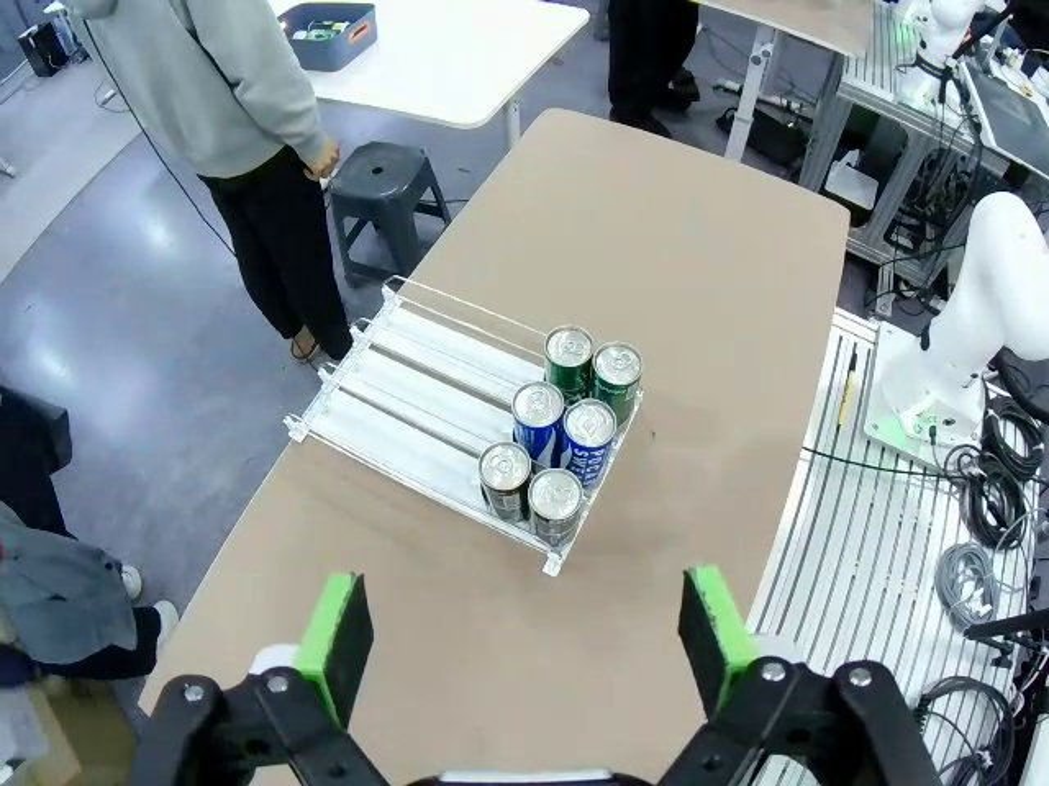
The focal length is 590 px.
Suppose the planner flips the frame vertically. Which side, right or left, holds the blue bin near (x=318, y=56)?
left
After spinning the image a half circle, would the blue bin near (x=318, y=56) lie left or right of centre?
right
